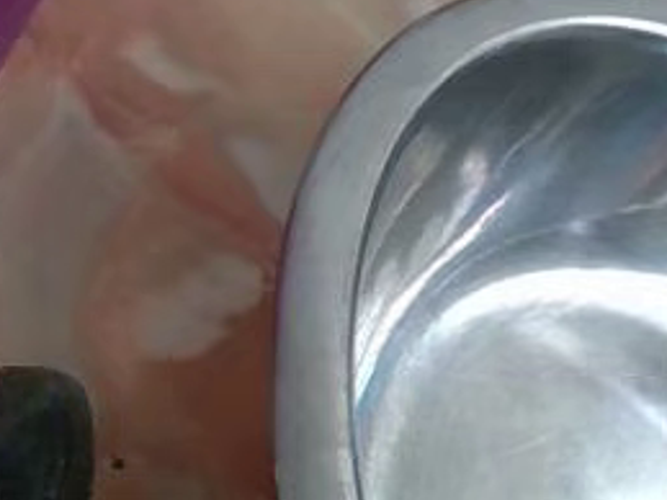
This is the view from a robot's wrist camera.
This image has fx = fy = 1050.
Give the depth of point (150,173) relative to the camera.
6.3 inches
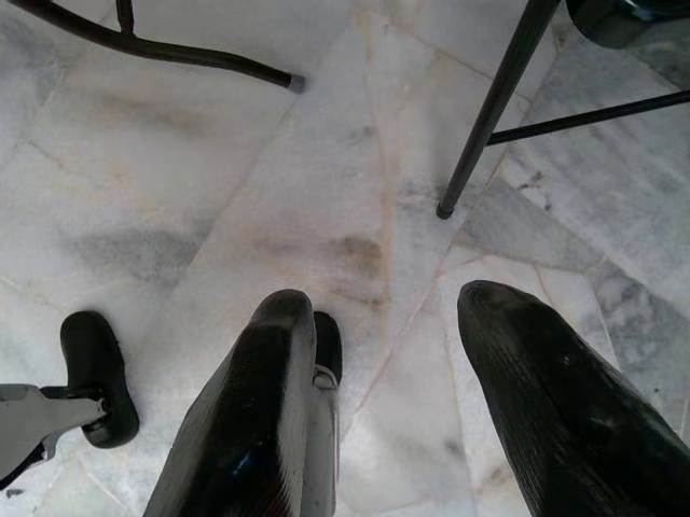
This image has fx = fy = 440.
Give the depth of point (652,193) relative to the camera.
26.1 inches
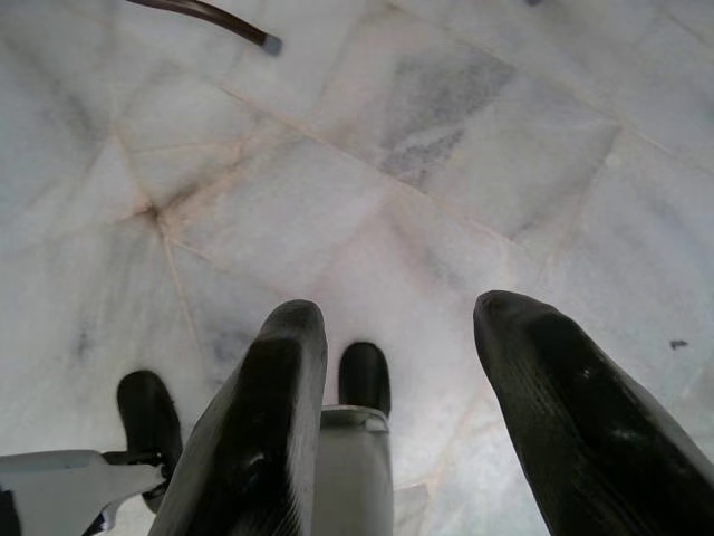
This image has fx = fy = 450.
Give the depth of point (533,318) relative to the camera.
3.1 inches
